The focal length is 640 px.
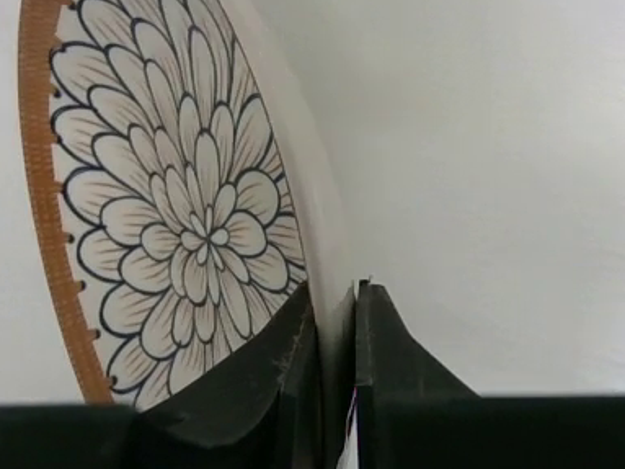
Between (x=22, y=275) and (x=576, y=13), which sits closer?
(x=576, y=13)

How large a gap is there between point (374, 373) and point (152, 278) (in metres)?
0.14

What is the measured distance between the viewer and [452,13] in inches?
7.80

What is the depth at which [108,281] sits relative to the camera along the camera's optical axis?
0.23 m

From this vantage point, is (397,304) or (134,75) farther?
(397,304)

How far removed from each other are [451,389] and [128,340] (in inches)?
6.33

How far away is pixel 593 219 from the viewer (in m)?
0.20

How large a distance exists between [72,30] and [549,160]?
157mm

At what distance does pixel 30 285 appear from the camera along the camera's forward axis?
0.31 metres

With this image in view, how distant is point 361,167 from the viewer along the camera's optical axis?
0.734 ft

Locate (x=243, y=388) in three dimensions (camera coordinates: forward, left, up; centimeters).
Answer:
(8.5, 0.9, -2.0)

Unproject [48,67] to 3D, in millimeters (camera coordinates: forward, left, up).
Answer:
(217, 87, 55)

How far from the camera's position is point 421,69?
206 millimetres

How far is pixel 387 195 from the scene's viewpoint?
22.2 centimetres

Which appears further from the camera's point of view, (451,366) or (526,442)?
(451,366)

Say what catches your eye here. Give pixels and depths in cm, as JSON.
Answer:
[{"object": "plate", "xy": [168, 214], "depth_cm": 21.4}]

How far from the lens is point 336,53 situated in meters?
0.22

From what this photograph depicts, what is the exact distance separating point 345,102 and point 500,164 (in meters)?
0.06
